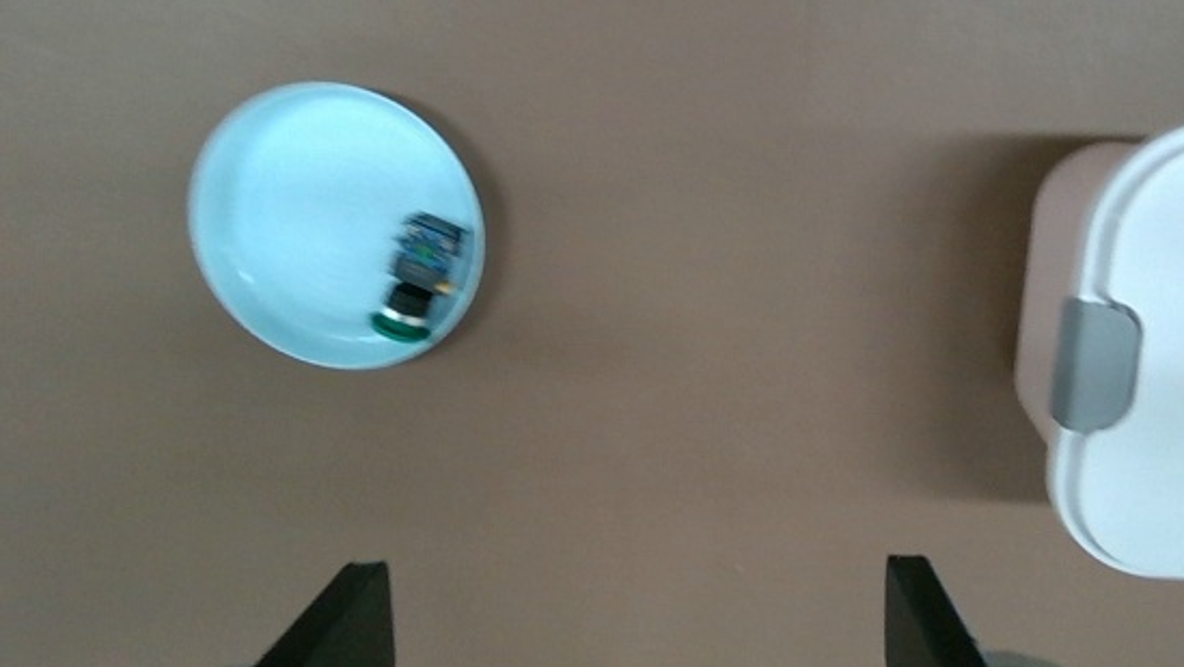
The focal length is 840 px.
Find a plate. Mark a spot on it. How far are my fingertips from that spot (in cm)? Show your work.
Where the fingertips would meet: at (644, 574), depth ≈ 16.4 cm
Plate: at (313, 173), depth ≈ 54.4 cm
Ahead = object depth - fingertip depth = 54.4 - 16.4 = 38.0 cm
Right of the fingertips ≈ -24.0 cm
Down from the fingertips ≈ -11.7 cm
Distance = √(ahead² + right² + down²) = √(38.0² + (-24.0)² + (-11.7)²) = 46.4 cm
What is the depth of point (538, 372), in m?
0.57
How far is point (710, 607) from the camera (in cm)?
61.4
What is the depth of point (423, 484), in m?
0.59
